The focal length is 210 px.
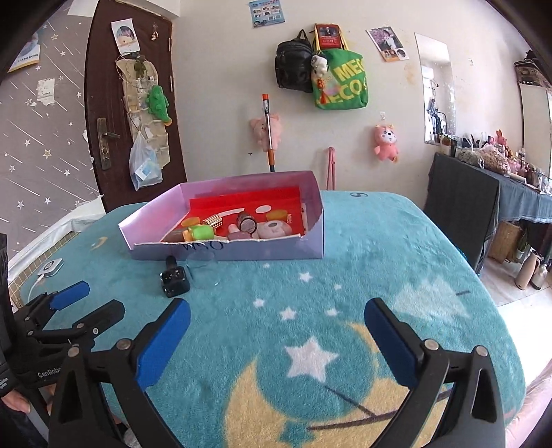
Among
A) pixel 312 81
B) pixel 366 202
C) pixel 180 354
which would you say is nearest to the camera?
pixel 180 354

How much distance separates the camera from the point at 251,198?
1.459ft

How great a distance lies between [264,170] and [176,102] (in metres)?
0.851

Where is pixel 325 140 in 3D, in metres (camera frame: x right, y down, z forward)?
(0.307, -0.615, 1.193)

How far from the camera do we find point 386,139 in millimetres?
1037

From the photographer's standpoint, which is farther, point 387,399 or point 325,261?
point 325,261

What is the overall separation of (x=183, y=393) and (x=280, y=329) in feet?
0.342

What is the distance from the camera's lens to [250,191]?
0.442 metres

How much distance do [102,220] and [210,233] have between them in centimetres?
56.0

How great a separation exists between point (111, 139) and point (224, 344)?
1108 millimetres

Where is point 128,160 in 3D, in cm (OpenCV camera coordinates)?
(-78.5, -41.5, 86.1)

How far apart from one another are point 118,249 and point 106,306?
0.293 m

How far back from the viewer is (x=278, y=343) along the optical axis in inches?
6.53

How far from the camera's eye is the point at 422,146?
42.50 inches

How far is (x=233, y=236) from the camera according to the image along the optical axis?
0.977ft

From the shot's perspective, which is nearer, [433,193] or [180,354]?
[180,354]

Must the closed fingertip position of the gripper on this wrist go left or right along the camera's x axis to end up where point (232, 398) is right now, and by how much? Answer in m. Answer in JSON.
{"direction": "left", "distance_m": 0.034}

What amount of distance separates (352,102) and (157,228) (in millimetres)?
1137

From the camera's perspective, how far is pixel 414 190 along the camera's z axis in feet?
4.075

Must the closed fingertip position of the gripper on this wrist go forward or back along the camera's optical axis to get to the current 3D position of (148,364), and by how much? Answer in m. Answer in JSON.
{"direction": "back", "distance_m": 0.070}

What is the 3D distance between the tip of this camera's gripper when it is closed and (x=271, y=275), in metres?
0.119

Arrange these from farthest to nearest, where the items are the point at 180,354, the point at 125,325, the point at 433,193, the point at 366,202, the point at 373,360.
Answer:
1. the point at 433,193
2. the point at 366,202
3. the point at 125,325
4. the point at 180,354
5. the point at 373,360

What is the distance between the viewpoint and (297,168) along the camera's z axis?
1.315 meters

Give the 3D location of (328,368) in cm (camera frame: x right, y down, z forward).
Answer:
(4.0, 10.0, 13.9)

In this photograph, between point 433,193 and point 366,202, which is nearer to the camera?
point 366,202

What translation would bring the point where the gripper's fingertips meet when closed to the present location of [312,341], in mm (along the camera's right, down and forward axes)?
(29, 51, 35)

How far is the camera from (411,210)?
14.61 inches
